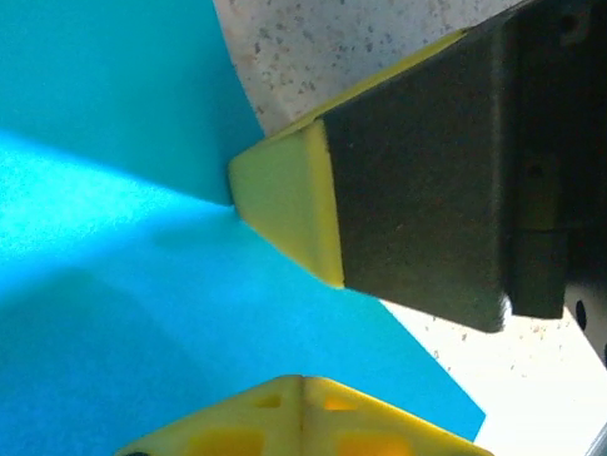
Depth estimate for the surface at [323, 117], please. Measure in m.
0.091 m.
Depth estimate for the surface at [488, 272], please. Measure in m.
0.093 m.
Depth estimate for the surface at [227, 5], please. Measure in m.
0.127 m.
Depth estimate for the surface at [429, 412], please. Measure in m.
0.162 m.
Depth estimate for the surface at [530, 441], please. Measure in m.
0.194 m.
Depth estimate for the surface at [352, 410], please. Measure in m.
0.077 m.
